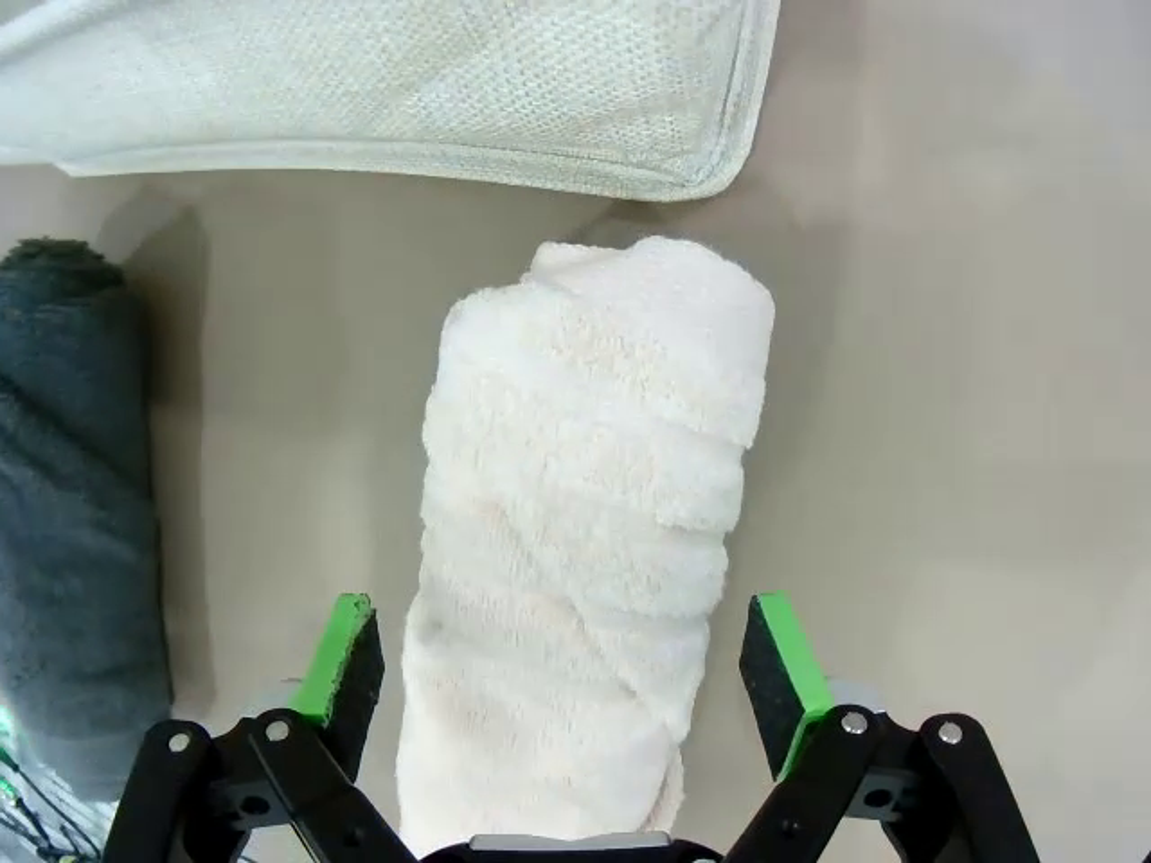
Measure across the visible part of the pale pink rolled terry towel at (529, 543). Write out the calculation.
Physical size ~ 6.8 cm
Edges: (423, 531), (726, 567)
Size in pixels = sqrt((726 - 423)**2 + (567 - 531)**2) = 305 px
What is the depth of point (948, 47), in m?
0.153
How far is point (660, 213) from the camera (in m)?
0.177
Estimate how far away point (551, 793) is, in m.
0.139
